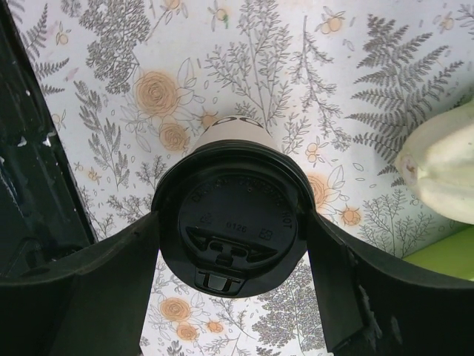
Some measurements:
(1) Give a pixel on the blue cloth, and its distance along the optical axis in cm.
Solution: This photo doesn't show any blue cloth.
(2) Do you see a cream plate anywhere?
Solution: No.
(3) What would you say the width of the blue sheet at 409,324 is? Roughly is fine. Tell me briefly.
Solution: I'd need a view that shows the blue sheet, and this one doesn't.
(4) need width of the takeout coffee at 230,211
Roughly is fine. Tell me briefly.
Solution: The width of the takeout coffee at 230,211 is 9 cm.
